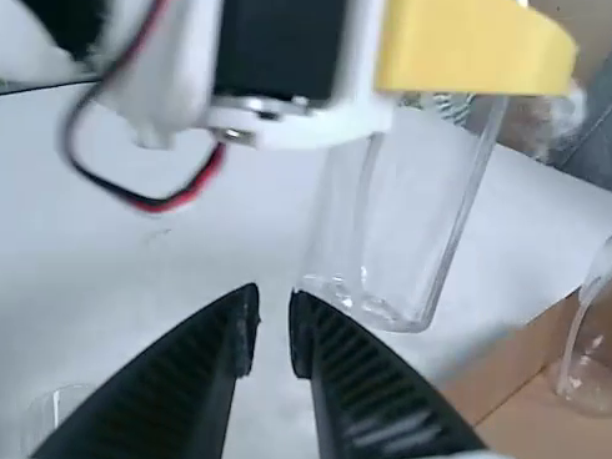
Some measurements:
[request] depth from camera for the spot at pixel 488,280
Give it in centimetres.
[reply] 37.1 cm.
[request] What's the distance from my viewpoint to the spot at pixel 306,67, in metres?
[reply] 0.111 m.
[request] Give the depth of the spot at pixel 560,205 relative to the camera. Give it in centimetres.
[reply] 45.4 cm.
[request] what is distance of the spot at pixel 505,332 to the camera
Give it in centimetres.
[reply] 33.1 cm.
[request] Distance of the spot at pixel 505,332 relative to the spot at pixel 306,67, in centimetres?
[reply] 26.6 cm.
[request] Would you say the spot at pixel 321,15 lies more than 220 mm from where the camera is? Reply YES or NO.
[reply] NO.
